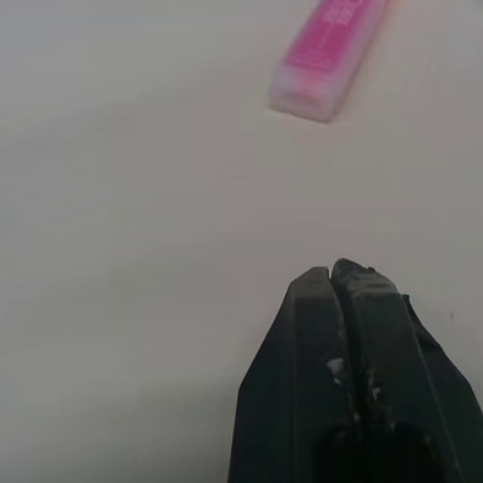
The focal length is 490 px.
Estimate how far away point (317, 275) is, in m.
0.092
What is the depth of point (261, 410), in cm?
6.1
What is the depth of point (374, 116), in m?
0.167
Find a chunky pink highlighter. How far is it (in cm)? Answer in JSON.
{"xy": [314, 73], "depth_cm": 15.7}
